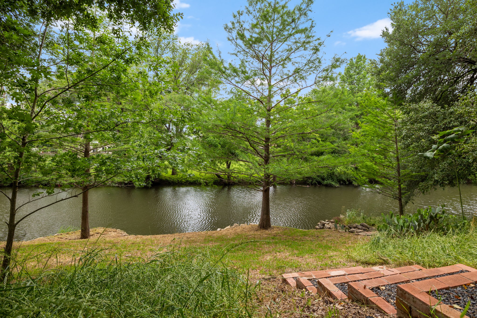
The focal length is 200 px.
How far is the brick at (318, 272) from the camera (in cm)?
283.6
